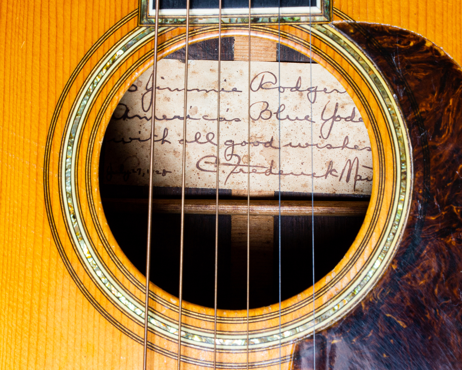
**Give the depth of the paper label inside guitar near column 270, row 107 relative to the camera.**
Roughly 19.3cm.

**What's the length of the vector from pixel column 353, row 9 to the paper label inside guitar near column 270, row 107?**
I'd say 5.3cm.

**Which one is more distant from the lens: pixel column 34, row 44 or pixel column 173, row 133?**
Pixel column 173, row 133 is further.

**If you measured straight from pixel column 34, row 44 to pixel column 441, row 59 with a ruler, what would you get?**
Close to 13.8cm.

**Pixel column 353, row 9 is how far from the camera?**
15.4cm.

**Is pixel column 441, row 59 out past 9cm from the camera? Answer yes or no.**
Yes

